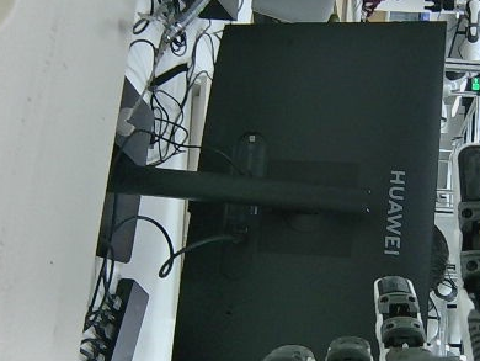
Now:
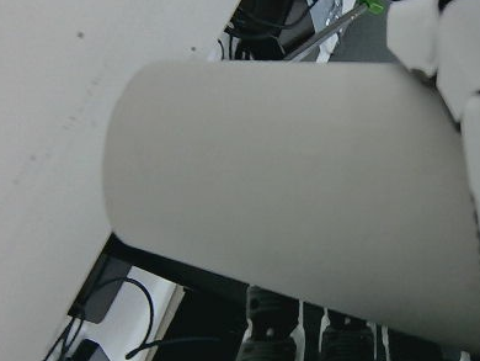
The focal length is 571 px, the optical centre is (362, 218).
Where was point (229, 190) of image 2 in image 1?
out of view
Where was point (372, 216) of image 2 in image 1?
out of view
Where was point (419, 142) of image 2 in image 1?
out of view
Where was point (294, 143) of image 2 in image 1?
out of view
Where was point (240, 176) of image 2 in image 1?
out of view
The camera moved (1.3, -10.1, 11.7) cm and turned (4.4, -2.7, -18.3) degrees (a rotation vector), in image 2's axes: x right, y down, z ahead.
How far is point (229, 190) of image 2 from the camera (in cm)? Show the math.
In image 1: out of view, so can't triangulate
Estimated depth ≈ 12.3 cm
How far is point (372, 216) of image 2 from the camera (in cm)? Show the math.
In image 1: out of view, so can't triangulate
Estimated depth ≈ 11.3 cm
